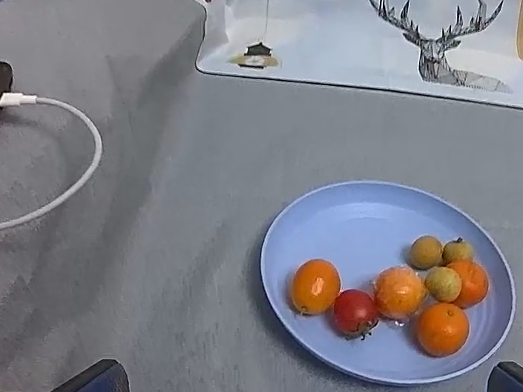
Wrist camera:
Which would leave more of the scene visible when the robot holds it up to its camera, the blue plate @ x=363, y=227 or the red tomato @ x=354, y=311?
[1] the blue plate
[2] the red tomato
2
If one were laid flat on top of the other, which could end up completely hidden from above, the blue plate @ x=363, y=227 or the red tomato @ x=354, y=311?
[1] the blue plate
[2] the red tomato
2
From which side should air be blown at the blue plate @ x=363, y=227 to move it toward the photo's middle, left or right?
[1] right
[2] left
1
